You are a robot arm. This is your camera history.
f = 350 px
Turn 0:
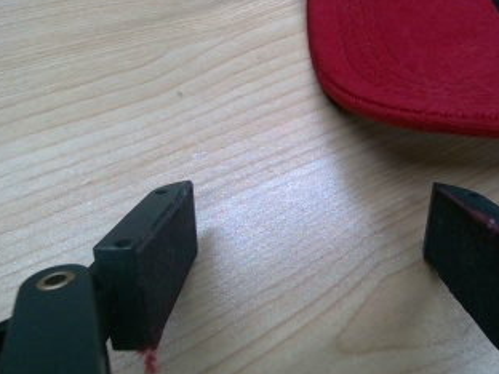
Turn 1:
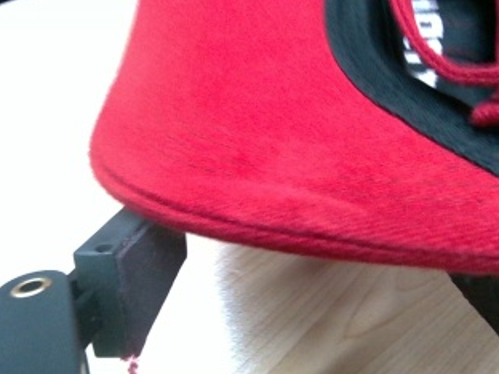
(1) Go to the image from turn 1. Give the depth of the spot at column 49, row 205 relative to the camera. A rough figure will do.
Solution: 20 centimeters.
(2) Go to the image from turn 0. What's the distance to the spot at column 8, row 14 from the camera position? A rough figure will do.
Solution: 17 centimeters.
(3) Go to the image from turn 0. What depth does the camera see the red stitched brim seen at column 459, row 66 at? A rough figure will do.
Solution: 13 centimeters.
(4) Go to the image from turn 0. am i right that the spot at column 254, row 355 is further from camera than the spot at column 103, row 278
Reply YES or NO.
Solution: YES.
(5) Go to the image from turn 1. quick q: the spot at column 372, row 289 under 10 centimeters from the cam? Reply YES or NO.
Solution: NO.
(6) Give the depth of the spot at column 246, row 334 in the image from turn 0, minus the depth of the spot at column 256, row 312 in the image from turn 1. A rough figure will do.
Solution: -5 centimeters.
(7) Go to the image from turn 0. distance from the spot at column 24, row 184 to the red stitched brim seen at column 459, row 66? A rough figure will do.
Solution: 16 centimeters.
